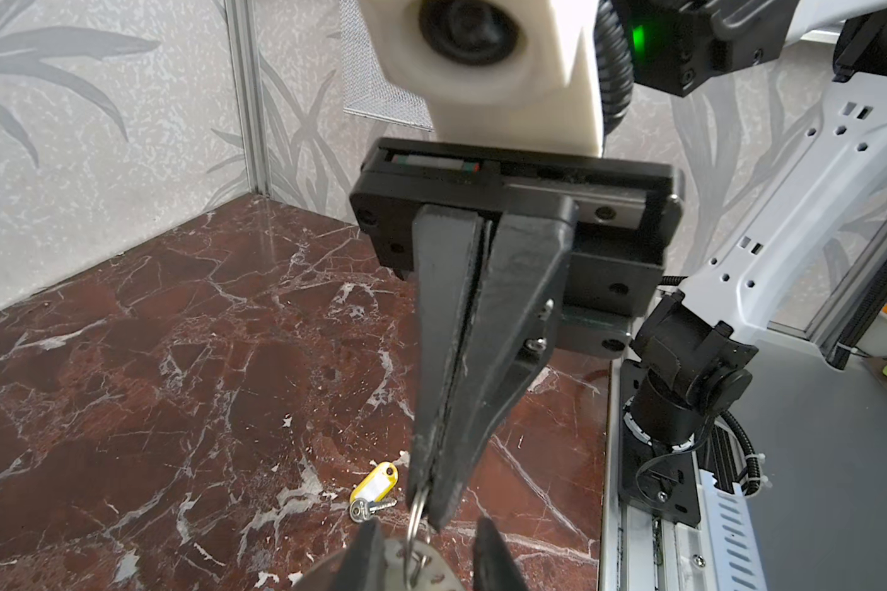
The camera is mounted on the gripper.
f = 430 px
<question>How far sideways must you move the gripper to be aligned with the yellow key at (x=374, y=489)? Give it in m. Return JSON. Positive means right.</question>
<answer>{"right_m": -0.044}</answer>
<question>Along the direction of approach, how far does the yellow key at (x=374, y=489) lie ahead of the tips? Give it in m. Return JSON.</question>
<answer>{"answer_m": 0.205}</answer>
